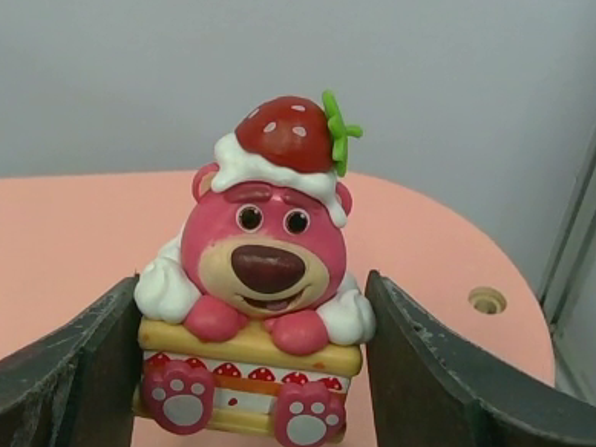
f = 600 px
<question>how far away is the point at (287,279) from the camera in this shot
A: 3 centimetres B: 7 centimetres C: 12 centimetres D: 4 centimetres</question>
<answer>C</answer>
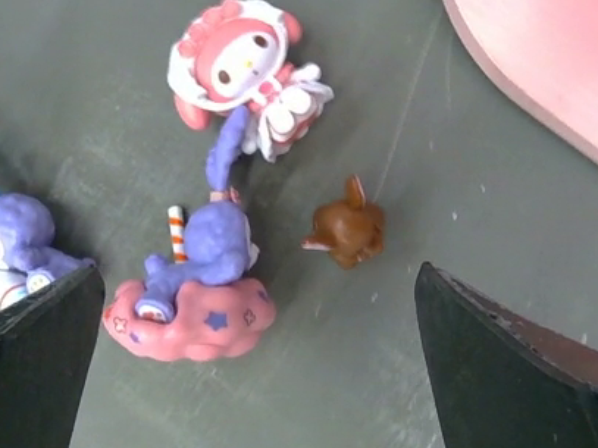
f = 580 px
<question>how far away is the point at (319,291) from the camera in this shot
A: 11 centimetres B: 25 centimetres C: 17 centimetres</question>
<answer>B</answer>
